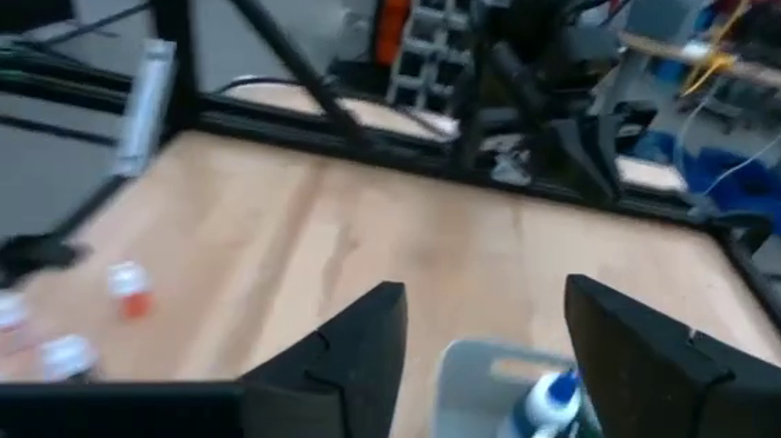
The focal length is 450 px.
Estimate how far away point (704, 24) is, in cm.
223.0
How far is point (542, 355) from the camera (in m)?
0.30
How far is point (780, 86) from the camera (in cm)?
199.3
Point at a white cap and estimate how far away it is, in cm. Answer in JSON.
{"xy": [69, 351], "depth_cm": 27.5}
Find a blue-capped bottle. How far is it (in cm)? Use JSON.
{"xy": [548, 408], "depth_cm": 25.4}
